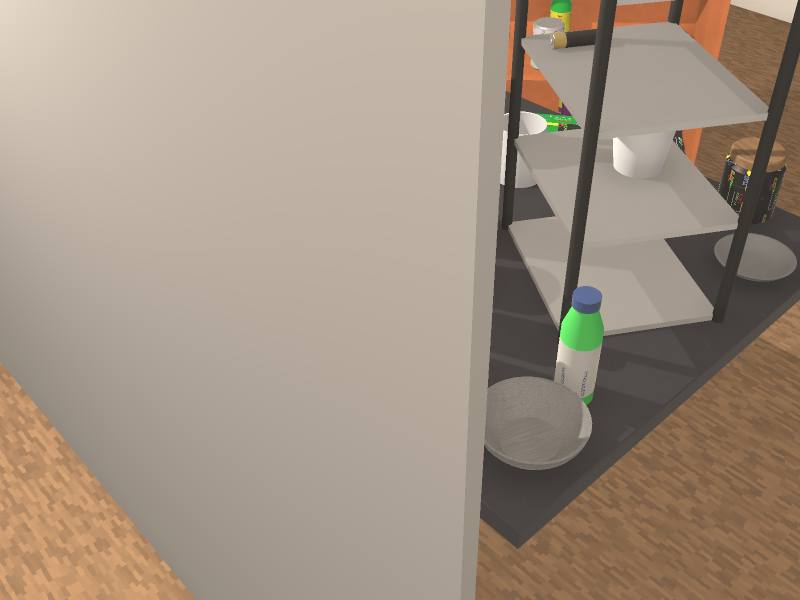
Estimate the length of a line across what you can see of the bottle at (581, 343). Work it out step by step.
Real span: about 4.3 cm
Edge pixels: (559, 340), (600, 347)
Apparent span = sqrt((600 - 559)^2 + (347 - 340)^2) = 42 px
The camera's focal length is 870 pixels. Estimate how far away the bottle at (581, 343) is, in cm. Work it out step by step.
Distance from the camera = focal length * real span / apparent span = 870 * 4.3 / 42 = 89.1 cm
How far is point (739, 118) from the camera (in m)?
0.900
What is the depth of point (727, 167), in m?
1.214
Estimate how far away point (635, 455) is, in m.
2.027
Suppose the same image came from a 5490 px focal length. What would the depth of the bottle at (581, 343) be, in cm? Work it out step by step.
Distance from the camera = focal length * real span / apparent span = 5490 * 4.3 / 42 = 562.1 cm
